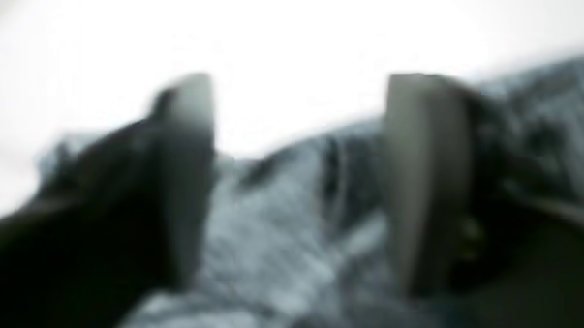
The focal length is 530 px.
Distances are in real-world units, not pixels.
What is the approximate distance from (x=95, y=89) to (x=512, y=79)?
251 mm

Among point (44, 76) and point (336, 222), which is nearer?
point (336, 222)

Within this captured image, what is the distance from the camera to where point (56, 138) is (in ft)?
1.14

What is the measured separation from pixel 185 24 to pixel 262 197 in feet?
0.41

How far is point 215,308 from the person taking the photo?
0.23m

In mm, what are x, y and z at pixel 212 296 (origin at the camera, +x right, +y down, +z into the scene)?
(-34, 57, 230)

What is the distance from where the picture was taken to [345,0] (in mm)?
227

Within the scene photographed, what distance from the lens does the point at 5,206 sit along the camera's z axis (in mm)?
373

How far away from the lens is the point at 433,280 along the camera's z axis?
93 millimetres

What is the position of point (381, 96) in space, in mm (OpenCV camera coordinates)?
(36, -27, 210)

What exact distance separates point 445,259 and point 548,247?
19 mm

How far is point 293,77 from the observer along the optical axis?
0.24 metres

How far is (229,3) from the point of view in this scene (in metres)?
0.27

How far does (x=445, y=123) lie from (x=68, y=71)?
1.075 ft

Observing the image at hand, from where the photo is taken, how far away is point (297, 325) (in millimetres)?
194

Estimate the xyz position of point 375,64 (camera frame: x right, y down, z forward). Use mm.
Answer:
(34, -41, 214)

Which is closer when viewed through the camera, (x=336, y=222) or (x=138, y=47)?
(x=336, y=222)

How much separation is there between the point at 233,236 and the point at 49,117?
0.20m

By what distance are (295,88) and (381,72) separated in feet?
0.14

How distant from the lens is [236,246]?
8.78 inches
